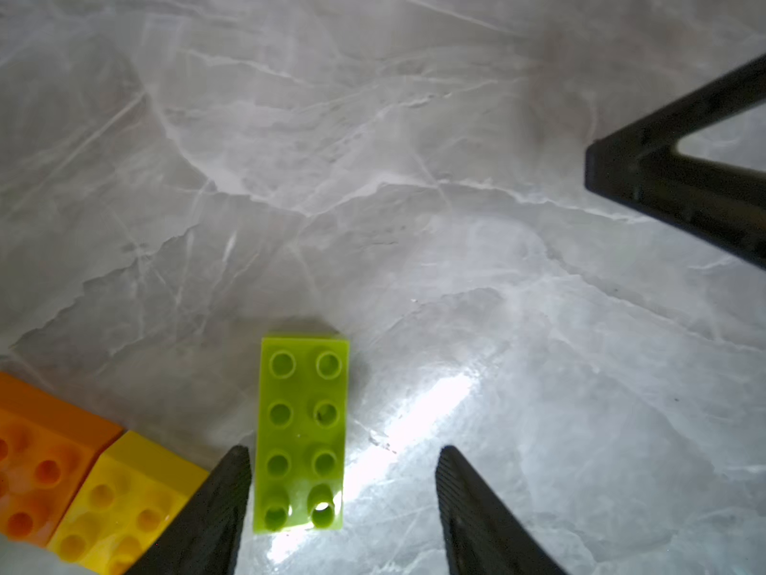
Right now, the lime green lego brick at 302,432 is 22 mm from the gripper tips.
